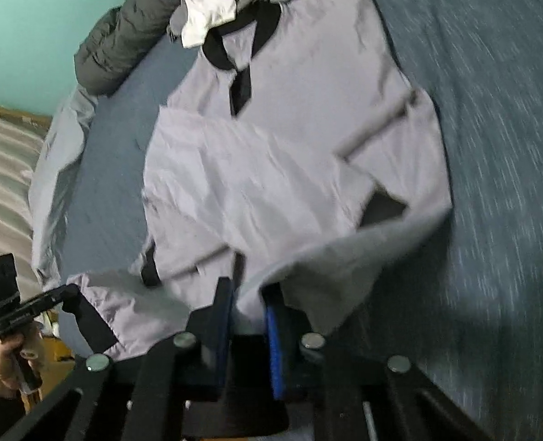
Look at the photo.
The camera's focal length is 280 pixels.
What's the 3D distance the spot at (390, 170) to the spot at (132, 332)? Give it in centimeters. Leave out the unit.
32.4
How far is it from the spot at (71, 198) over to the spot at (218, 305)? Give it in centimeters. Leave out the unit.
127.0
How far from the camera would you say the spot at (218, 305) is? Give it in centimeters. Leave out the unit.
10.7
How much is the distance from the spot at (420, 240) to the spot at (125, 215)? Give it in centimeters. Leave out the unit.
61.5
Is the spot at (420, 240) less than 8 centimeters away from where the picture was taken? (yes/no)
no
